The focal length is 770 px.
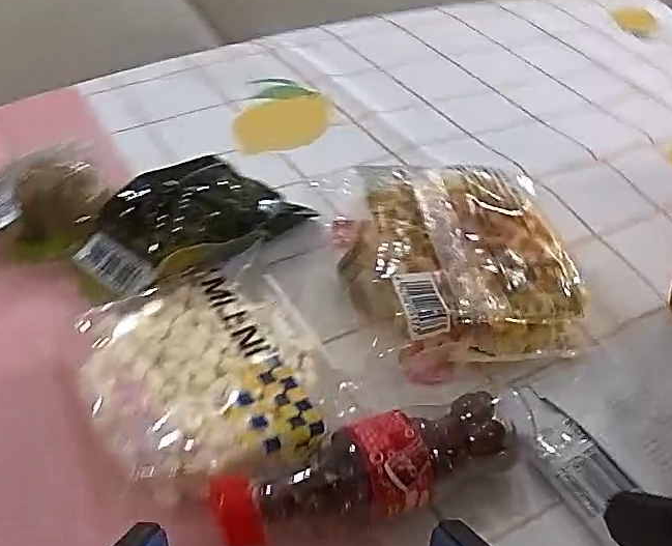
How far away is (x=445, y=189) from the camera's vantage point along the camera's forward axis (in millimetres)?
310

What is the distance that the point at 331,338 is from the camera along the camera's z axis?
0.29 metres

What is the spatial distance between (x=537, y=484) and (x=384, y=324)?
8.3 cm

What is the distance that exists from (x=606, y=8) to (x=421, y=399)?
1.508ft

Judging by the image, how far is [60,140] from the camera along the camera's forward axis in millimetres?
390

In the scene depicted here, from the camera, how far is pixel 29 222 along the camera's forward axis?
0.30 m

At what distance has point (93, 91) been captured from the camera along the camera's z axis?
1.417 ft

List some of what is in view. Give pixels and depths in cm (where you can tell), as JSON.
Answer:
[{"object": "white puffed-snack bag", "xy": [201, 379], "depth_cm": 24.0}, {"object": "cola-bottle candy pack", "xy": [367, 472], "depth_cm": 21.1}, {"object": "yellow cracker bag", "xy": [460, 265], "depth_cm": 28.0}, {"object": "flat clear packet", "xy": [584, 452]}, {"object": "dark bag", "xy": [191, 219], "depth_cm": 30.4}]

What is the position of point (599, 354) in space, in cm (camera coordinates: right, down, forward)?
(10.2, 3.0, 28.7)

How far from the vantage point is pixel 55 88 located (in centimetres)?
45.1

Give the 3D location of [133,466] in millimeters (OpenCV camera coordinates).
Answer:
(-60, 56, 217)

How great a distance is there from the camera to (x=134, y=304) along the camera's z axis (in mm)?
262

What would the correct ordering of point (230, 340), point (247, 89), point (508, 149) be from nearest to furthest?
point (230, 340)
point (508, 149)
point (247, 89)

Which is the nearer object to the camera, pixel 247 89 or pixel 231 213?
pixel 231 213

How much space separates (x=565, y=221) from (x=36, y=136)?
10.84 inches

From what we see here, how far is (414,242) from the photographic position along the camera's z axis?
0.29m

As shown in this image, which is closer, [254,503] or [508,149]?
[254,503]

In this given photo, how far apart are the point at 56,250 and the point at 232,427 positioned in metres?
0.13
